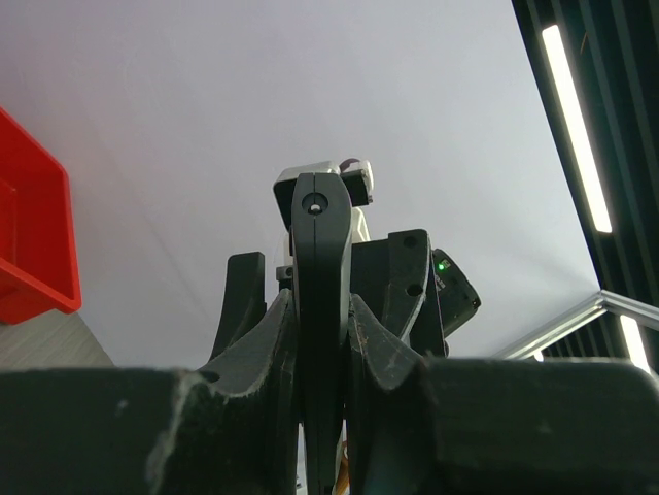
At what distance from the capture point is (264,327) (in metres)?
0.101

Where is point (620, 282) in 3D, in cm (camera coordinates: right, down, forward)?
(160.0, 17.8, 220.7)

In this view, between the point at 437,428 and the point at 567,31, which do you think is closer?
the point at 437,428

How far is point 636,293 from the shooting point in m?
2.155

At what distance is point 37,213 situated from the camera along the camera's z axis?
58.2 cm

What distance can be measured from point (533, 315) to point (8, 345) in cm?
92.5

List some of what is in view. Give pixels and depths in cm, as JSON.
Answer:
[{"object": "remote control", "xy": [321, 242], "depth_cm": 8.9}]

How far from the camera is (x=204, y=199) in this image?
69.3 cm

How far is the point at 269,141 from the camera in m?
0.693

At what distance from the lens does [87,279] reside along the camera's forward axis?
0.679m

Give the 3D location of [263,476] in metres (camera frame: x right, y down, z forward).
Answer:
(-0.011, 0.036, 0.063)

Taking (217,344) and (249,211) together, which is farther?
(249,211)

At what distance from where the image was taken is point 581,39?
71.95 inches

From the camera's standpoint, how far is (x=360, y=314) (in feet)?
0.371

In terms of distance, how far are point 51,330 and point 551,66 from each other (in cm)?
217.1

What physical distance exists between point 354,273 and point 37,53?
2.139ft

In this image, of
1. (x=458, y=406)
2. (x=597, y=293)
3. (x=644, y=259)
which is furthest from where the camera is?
(x=644, y=259)

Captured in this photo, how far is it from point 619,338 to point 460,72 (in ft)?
9.138
